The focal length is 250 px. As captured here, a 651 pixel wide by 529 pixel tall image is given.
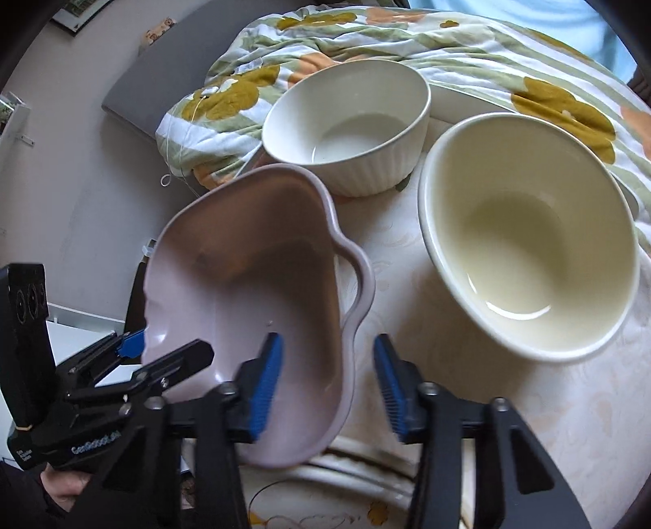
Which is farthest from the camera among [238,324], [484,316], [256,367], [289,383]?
[238,324]

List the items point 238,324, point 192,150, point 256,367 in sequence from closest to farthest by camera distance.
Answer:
point 256,367 → point 238,324 → point 192,150

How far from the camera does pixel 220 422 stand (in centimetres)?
6.1

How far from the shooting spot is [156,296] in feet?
0.502

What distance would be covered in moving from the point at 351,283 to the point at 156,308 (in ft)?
0.465

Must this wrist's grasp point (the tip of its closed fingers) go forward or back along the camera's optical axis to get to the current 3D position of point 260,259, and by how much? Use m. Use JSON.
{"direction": "forward", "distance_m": 0.051}

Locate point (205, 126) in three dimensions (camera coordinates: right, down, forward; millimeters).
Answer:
(-316, -394, 510)

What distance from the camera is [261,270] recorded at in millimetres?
182

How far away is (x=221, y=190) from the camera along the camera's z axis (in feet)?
0.439

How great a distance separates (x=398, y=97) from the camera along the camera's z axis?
13.5 cm

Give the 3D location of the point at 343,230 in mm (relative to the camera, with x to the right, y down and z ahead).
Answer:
(11, -32, 164)

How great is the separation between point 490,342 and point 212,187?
64.7 cm

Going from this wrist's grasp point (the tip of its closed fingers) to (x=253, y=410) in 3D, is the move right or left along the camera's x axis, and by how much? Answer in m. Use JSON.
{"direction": "left", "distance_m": 0.026}

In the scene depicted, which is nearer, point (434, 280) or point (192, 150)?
point (434, 280)

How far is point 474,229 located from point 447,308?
0.157ft

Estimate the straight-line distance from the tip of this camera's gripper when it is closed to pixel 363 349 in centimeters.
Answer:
2.3

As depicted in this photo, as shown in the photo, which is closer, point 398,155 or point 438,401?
point 438,401

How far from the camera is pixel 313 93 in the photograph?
0.153 meters

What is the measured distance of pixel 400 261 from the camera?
0.472ft

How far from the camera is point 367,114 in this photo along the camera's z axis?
0.558 feet

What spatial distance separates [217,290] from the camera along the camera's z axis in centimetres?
19.0

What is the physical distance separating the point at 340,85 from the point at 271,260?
0.146 m

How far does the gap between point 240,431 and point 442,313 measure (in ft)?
0.374

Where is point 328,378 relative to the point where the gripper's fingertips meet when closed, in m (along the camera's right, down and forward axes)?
(0.000, 0.024, 0.012)

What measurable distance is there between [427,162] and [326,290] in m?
0.096

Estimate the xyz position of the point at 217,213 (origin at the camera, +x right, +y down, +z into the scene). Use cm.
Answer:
(-7.1, -4.2, 14.9)
